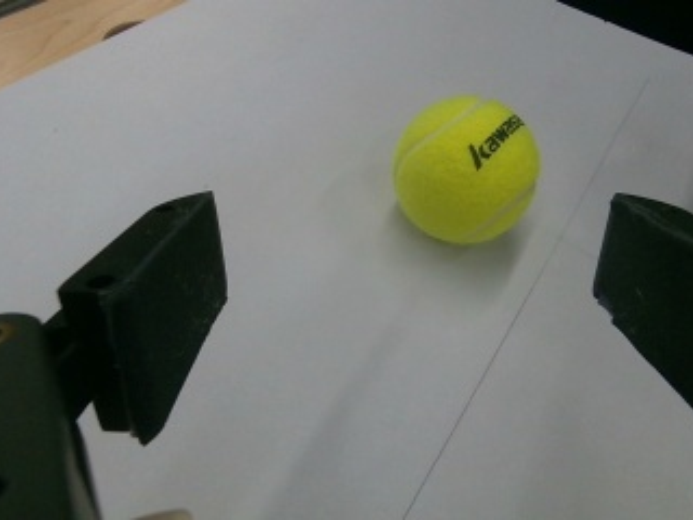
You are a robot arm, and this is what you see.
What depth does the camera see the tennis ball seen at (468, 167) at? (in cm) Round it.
18 cm
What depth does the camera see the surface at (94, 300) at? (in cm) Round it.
7 cm
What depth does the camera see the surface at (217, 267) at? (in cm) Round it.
10 cm
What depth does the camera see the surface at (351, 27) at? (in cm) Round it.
34 cm
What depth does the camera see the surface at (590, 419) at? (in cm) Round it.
18 cm
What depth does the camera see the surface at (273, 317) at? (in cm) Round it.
20 cm
